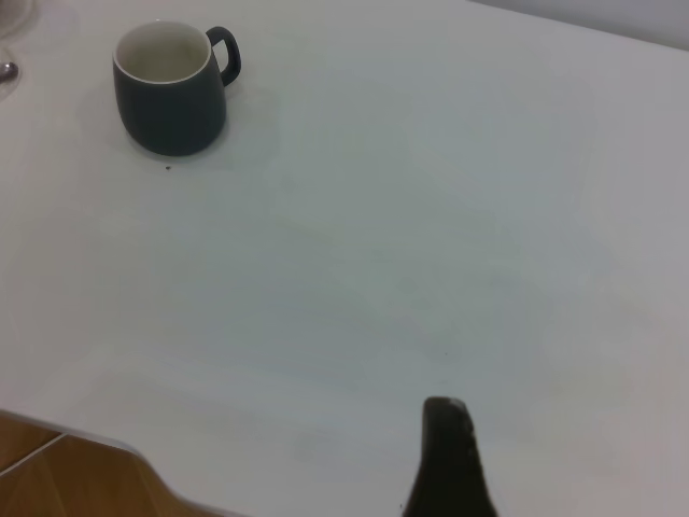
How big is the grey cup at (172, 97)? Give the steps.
Real size: about 11.4 cm
Endpoints: (165, 156), (181, 23)
Apparent size = sqrt((181 - 165)^2 + (156 - 23)^2) = 134 px
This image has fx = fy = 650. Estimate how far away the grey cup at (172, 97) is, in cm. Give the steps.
Distance = focal length * real size / apparent size = 650 * 11.4 / 134 = 55.3 cm
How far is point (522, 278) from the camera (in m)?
0.550
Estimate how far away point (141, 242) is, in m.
0.550
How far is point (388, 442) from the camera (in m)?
0.472
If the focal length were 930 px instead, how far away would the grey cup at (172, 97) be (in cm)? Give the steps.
Distance = focal length * real size / apparent size = 930 * 11.4 / 134 = 79.1 cm
